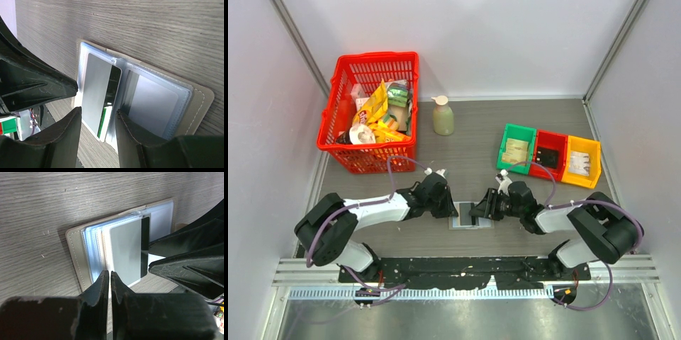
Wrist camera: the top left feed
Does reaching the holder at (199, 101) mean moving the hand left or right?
Right
